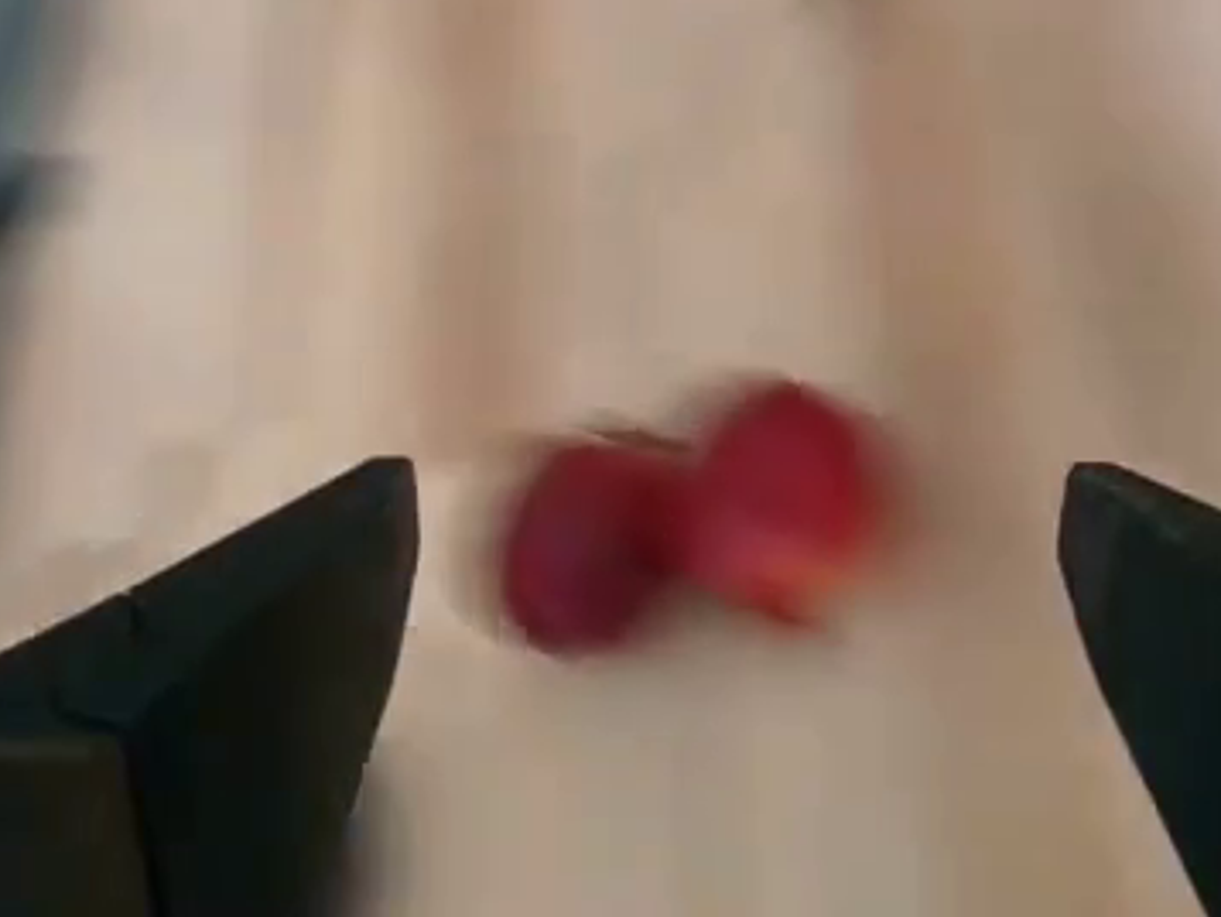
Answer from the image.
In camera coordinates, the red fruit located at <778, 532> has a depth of 8.4 inches.
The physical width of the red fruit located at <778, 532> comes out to 1.5 inches.
